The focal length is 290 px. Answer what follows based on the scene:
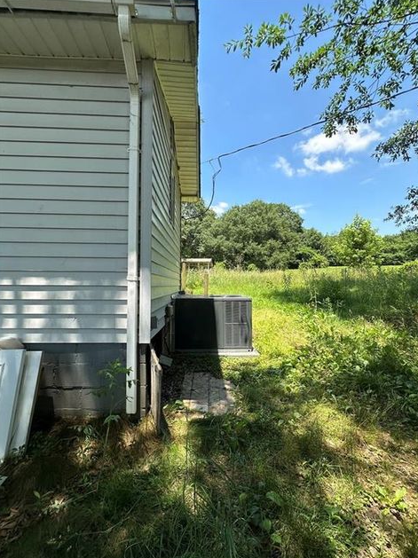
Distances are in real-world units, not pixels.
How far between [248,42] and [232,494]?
539 centimetres

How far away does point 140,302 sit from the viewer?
2482mm

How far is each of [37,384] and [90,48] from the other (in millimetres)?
2745

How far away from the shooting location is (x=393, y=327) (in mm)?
4918

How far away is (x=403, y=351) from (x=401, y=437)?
6.16 feet

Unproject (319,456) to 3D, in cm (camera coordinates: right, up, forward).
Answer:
(78, -124, 204)

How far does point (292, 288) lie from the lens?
28.9 feet

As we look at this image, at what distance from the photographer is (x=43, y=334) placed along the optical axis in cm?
247

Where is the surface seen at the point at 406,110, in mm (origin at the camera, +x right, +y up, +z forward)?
(3840, 3282, 5705)

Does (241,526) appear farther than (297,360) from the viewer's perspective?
No

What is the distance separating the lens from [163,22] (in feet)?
6.87

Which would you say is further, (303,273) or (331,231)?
(331,231)

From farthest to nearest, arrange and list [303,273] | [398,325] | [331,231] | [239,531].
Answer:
[331,231], [303,273], [398,325], [239,531]

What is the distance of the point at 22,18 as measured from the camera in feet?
6.91

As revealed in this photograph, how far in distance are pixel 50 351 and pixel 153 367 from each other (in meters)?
0.90

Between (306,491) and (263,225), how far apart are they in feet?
106

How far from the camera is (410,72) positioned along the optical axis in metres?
4.50

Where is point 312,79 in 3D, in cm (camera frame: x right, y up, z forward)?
(179, 343, 504)

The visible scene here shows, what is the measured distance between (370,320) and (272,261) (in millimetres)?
26470

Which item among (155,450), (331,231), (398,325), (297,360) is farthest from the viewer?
(331,231)

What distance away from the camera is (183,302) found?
4.94 metres

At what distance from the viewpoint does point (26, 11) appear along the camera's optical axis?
2.07 meters

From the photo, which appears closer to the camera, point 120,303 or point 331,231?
point 120,303
